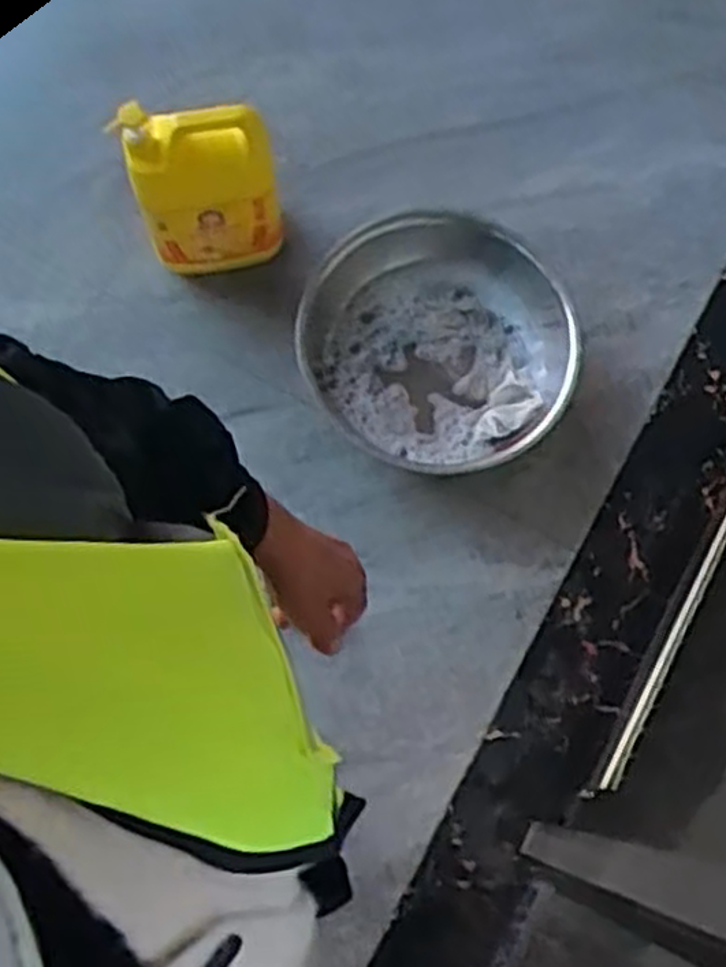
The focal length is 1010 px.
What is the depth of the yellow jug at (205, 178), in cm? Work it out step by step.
Edge pixels: (106, 131), (268, 131)
Real size ≈ 23.9 cm
Size in pixels = 268 − 106 = 162 px
Distance from the camera = focal length × real size ÷ size in pixels = 1010 × 23.9 ÷ 162 = 149.0 cm
